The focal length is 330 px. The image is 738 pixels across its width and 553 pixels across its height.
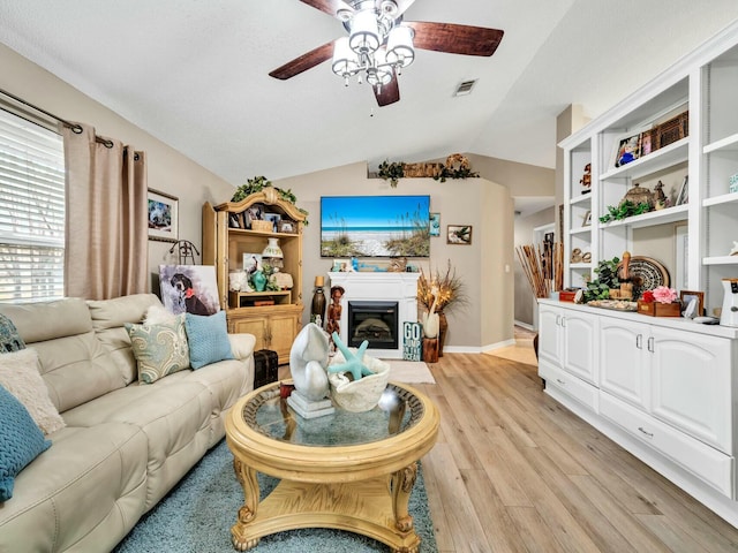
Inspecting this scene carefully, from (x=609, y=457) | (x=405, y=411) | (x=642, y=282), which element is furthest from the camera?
(x=642, y=282)

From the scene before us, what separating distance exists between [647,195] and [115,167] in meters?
3.79

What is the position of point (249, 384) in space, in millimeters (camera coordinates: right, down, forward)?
(-914, 825, 2516)

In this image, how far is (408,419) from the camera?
4.58 ft

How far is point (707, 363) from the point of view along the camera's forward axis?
153 centimetres

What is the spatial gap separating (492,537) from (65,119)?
323 centimetres

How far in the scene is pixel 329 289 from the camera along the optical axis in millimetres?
4777

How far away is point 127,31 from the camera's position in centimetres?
177

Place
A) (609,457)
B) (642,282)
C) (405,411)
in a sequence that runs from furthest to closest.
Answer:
(642,282)
(609,457)
(405,411)

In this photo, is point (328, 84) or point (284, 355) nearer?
point (328, 84)

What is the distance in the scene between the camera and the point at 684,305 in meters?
1.88

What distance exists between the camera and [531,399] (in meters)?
2.90

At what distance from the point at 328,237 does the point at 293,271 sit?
91 centimetres

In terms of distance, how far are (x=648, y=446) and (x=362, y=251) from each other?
11.6 feet

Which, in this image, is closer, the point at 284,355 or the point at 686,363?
the point at 686,363

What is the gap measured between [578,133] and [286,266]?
3361 millimetres

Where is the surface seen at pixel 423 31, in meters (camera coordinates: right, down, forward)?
(0.27, -1.21, 1.62)

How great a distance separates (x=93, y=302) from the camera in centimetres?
201

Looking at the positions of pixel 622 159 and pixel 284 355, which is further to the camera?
pixel 284 355

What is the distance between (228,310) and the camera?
3.31 m

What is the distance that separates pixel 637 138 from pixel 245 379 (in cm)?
344

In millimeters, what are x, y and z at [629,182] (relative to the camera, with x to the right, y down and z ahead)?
(2127, -769, 2688)

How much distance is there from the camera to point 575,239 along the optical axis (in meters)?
3.17
